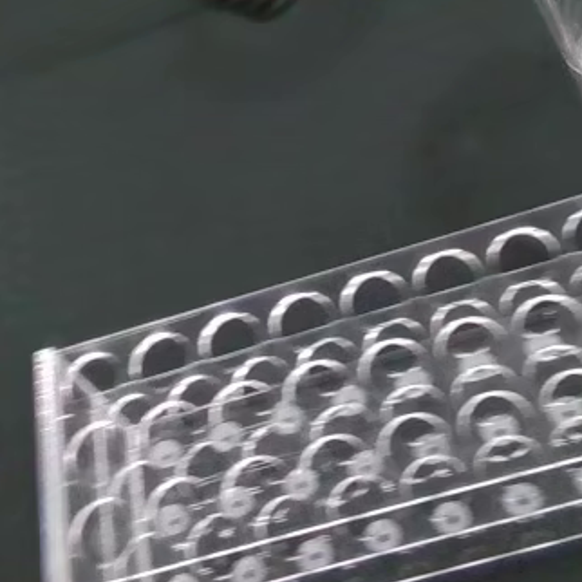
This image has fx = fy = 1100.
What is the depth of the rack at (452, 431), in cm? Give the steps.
Real size ≈ 10.9 cm
Edge pixels: (403, 250), (492, 561)
Size in the image = √((492 - 403)² + (561 - 250)²) = 323 px
Distance from the camera = focal length × real size / size in the image = 1100 × 10.9 / 323 = 37.1 cm
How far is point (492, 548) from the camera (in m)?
0.358
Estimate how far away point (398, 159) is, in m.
0.453
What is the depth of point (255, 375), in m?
0.396
